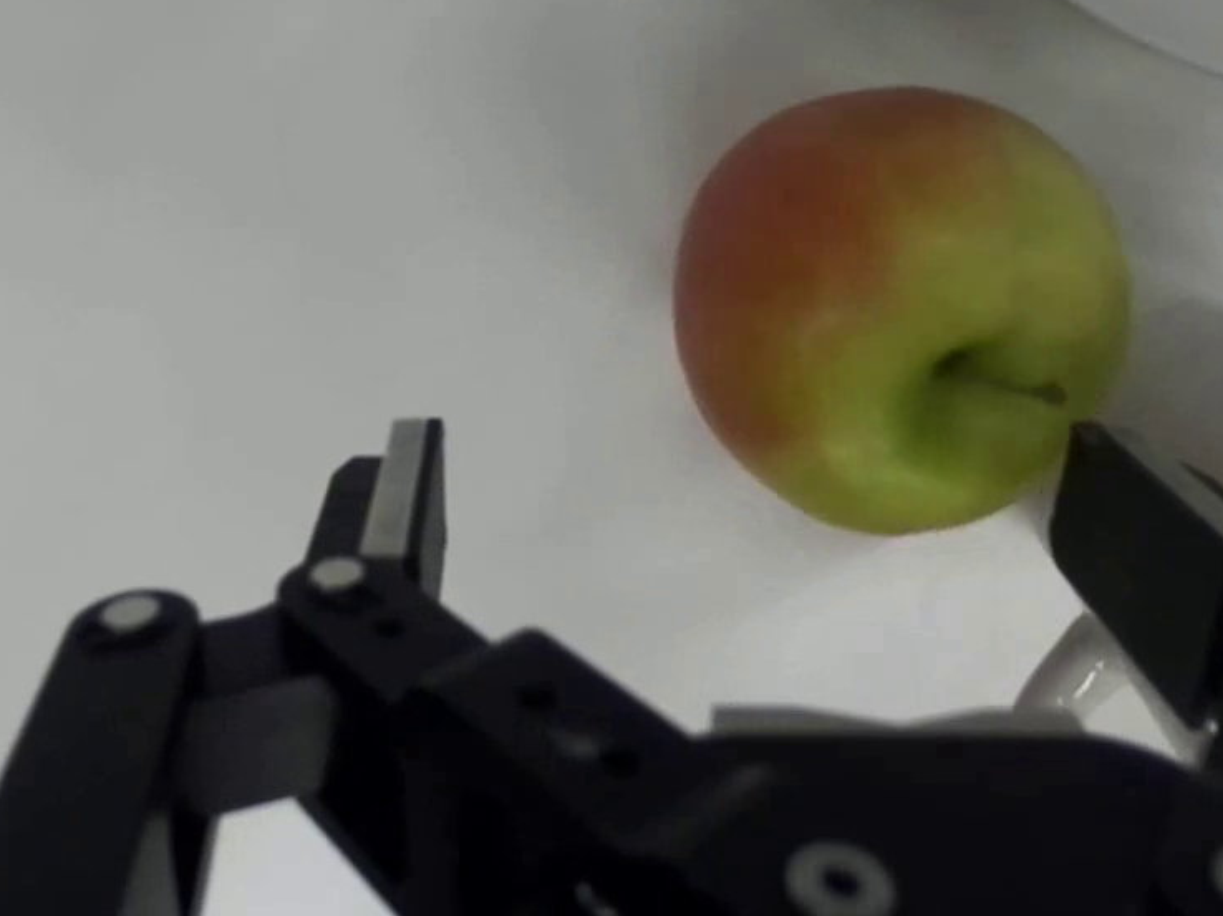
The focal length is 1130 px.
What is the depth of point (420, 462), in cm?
14.4
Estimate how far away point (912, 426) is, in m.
0.16
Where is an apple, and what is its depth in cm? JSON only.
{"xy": [885, 305], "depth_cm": 15.0}
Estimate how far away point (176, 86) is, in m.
0.19
